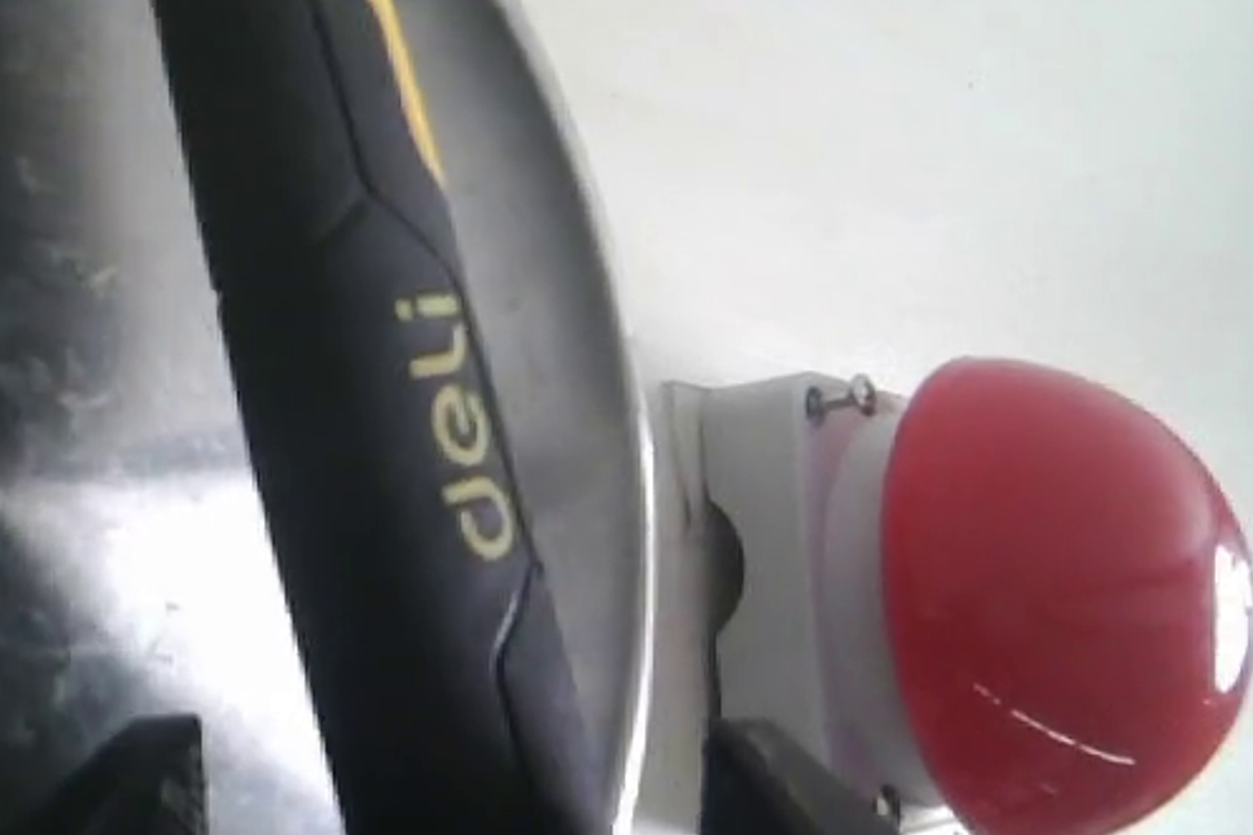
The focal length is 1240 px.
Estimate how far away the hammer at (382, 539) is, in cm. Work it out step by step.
True span ≈ 2.0 cm
Endpoints: (281, 565), (521, 504)
Span in pixels = sqrt((521 - 281)^2 + (565 - 504)^2) = 248 px
Depth = focal length * true span / span in pixels = 1240 * 2.0 / 248 = 10.0 cm
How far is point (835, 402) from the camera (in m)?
0.218
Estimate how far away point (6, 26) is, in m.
0.129
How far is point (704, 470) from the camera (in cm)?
23.0
